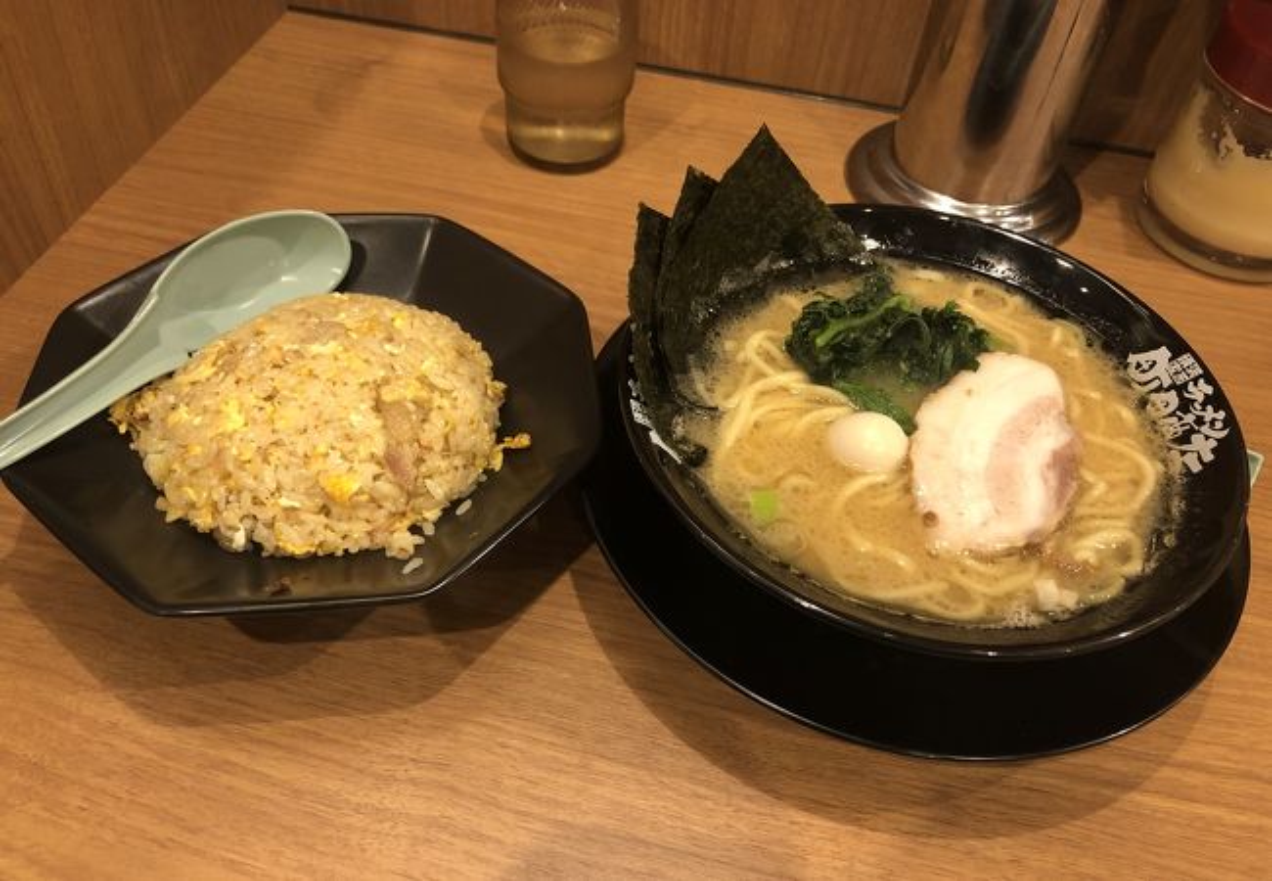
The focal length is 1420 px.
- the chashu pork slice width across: 2.3 inches.
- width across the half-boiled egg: 0.8 inches.
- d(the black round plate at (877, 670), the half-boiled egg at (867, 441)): 3.3 inches.
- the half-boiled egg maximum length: 1.2 inches.
